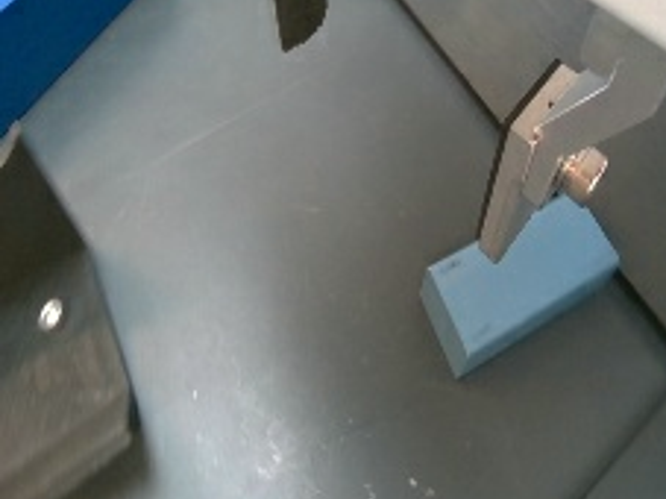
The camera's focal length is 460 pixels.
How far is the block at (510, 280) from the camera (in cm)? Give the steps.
Actual size ≈ 10.2 cm
Endpoints: (436, 327), (598, 226)
Apparent size = sqrt((598 - 436)^2 + (327 - 226)^2) = 191 px
Distance from the camera = focal length * actual size / apparent size = 460 * 10.2 / 191 = 24.6 cm
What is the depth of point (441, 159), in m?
0.30
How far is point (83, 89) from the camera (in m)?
0.31
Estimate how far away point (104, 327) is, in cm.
23.0
